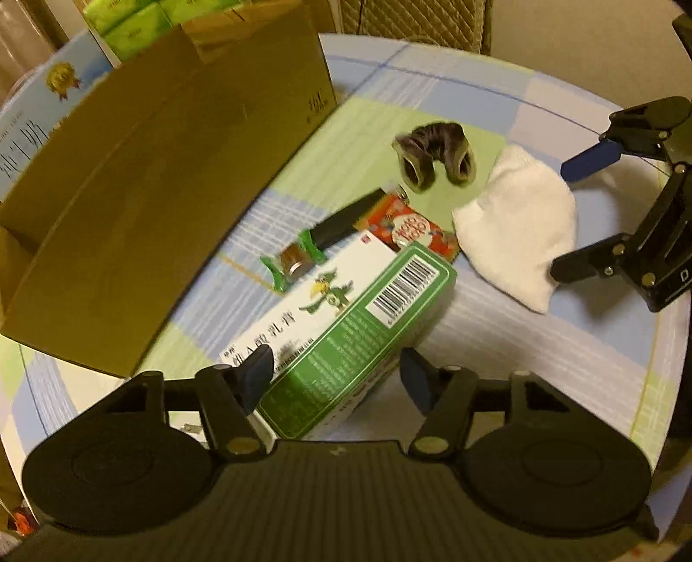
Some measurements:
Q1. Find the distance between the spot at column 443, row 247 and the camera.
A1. 0.202 m

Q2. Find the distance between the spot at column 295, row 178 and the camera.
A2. 0.275 m

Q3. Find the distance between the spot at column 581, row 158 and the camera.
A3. 0.174 m

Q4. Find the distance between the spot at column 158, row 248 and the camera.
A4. 0.201 m

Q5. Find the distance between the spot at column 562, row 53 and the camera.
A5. 0.517 m

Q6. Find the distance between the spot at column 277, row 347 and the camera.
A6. 0.181 m

